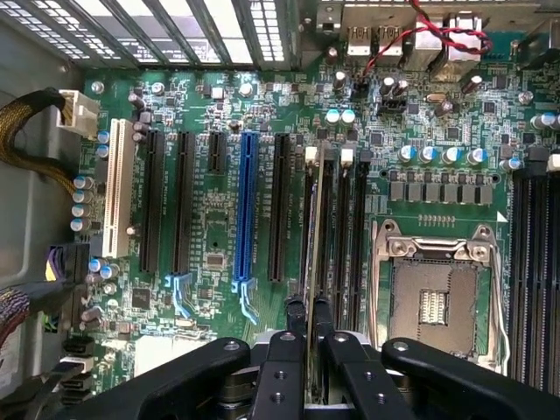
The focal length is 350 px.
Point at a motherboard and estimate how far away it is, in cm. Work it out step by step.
Position in the image: (236, 168)
Edges: (74, 223), (531, 201)
Size in the image = √((531 - 74)² + (223 - 201)²) = 458 px
Real size ≈ 27.9 cm
Distance = focal length × real size / size in the image = 350 × 27.9 / 458 = 21.3 cm
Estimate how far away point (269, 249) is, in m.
0.21
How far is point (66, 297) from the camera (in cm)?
17.6
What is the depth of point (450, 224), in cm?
20.7
